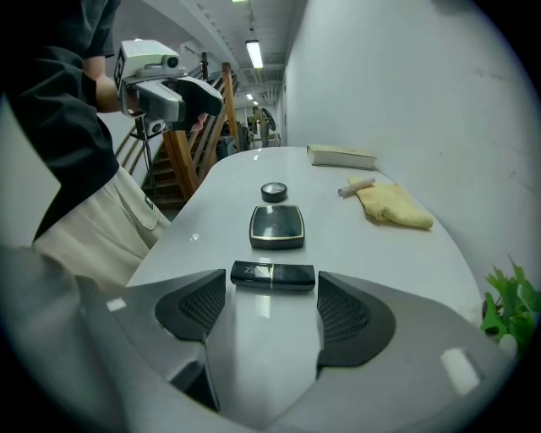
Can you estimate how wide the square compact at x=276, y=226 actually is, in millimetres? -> 65 millimetres
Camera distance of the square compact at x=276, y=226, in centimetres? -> 15.3 centimetres
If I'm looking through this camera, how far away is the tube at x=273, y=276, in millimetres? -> 104 millimetres
